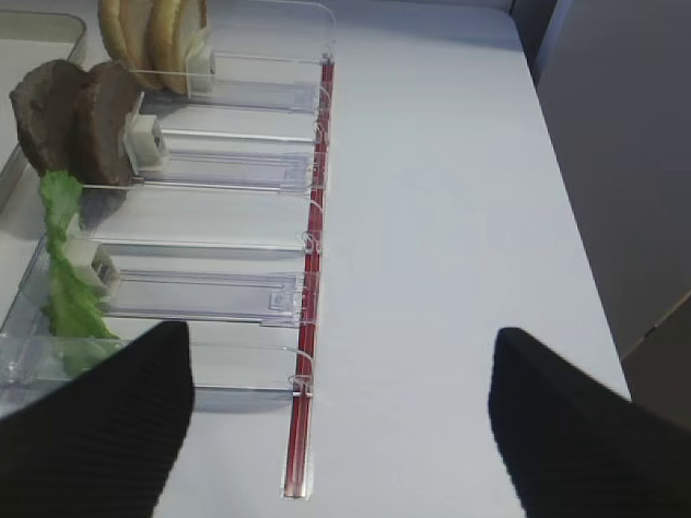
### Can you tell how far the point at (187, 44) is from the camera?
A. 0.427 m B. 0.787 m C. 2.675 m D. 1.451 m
A

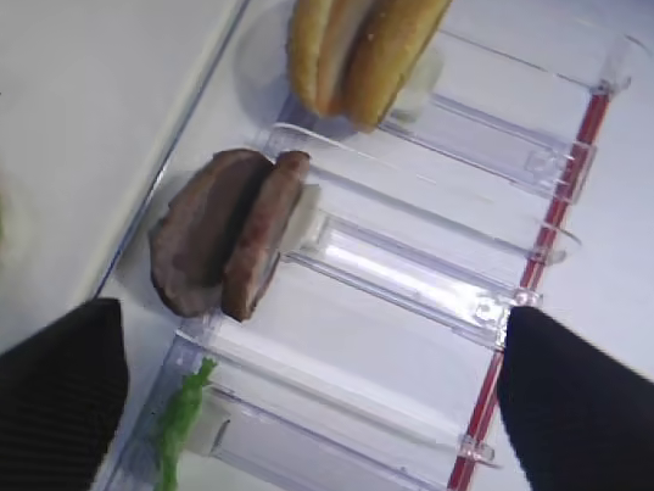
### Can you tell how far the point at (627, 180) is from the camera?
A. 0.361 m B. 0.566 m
A

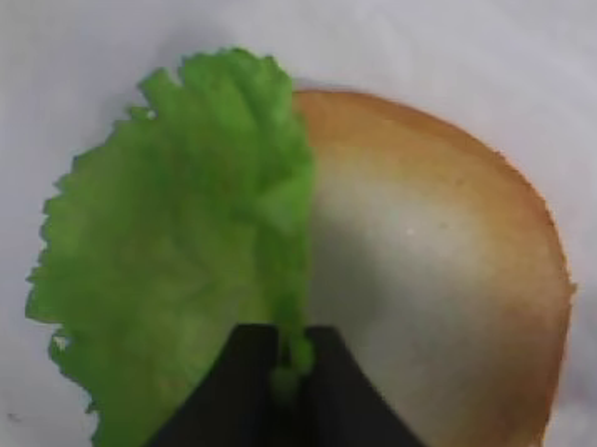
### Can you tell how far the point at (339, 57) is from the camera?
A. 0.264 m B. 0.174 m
B

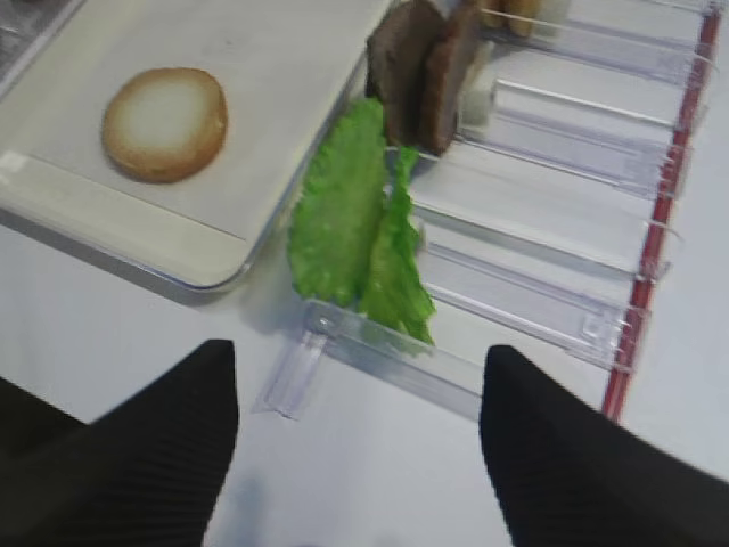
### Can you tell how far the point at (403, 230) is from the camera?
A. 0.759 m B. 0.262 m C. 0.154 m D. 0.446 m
B

